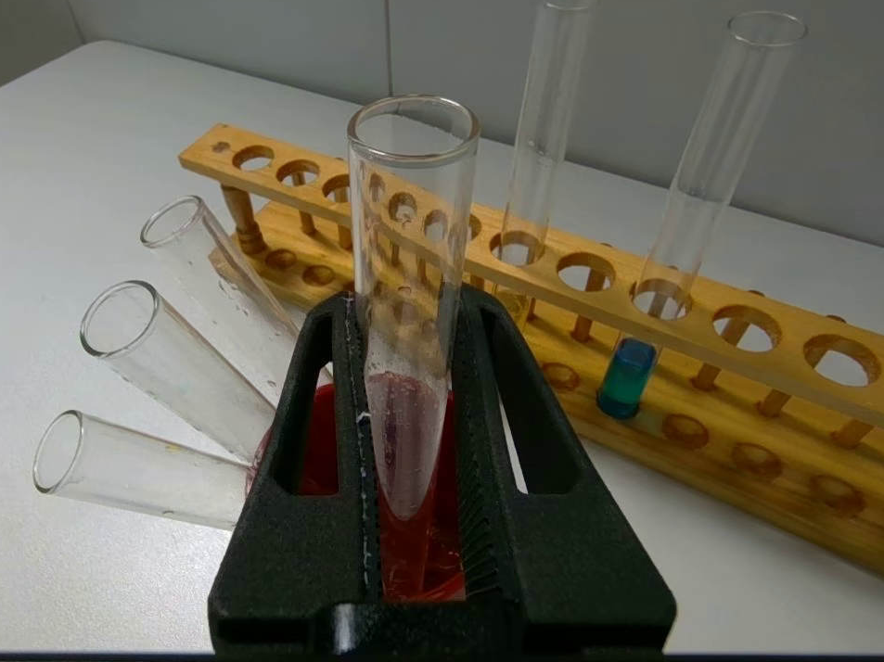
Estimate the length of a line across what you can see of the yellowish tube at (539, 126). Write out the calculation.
Real size ~ 1.6 cm
Edges: (519, 122), (568, 132)
Size in the image = sqrt((568 - 519)**2 + (132 - 122)**2) = 50 px
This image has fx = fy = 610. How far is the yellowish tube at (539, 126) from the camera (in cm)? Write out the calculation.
Depth = focal length * real size / size in the image = 610 * 1.6 / 50 = 19.5 cm
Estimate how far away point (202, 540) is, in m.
0.271
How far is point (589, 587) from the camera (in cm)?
7.6
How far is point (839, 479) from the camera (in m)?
0.251
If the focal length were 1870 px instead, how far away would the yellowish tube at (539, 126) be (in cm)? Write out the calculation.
Depth = focal length * real size / size in the image = 1870 * 1.6 / 50 = 59.8 cm
